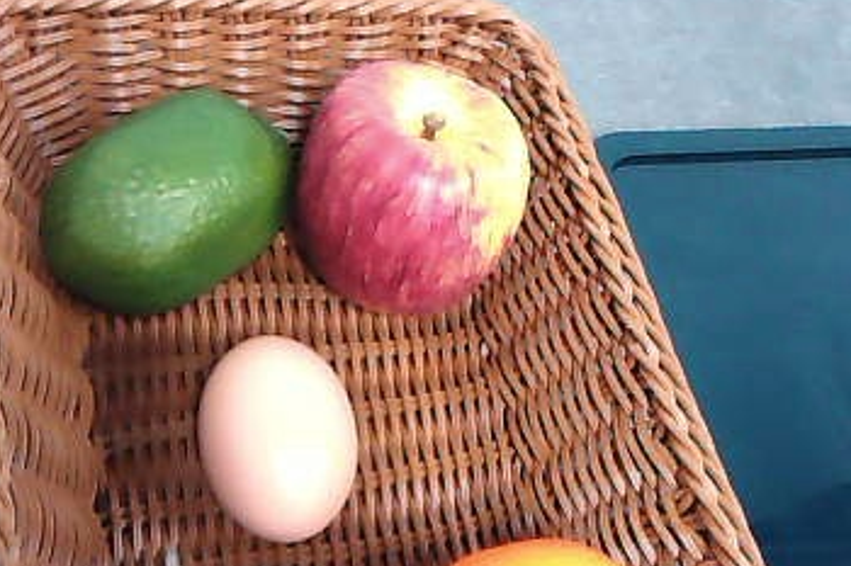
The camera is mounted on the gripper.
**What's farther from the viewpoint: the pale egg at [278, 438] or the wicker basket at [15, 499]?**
The pale egg, it's more distant.

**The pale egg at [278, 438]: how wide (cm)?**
It's about 4 cm across.

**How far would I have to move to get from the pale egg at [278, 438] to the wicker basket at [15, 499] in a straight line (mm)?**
Just about 69 mm.

